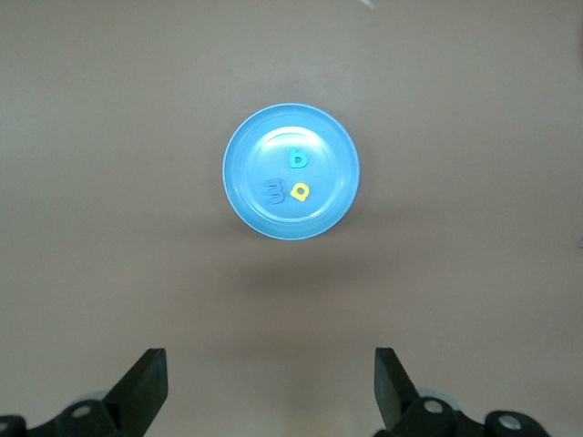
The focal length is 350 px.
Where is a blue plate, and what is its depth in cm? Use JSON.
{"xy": [255, 156], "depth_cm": 52.1}
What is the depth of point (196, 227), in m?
0.552
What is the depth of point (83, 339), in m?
0.594
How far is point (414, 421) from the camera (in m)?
0.098
